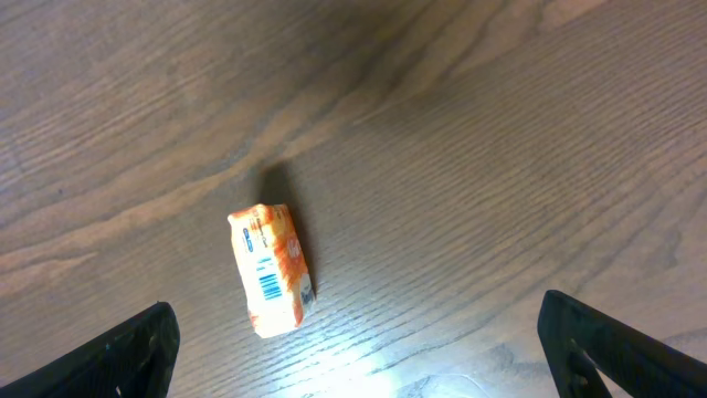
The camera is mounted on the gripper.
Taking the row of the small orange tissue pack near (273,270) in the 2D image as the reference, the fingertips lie below it.
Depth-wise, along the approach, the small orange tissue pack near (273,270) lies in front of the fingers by 9.7cm.
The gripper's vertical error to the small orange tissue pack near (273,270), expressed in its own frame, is 5.2cm down.
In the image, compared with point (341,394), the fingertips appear higher.
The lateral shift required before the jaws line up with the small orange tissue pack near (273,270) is 4.5cm to the left.
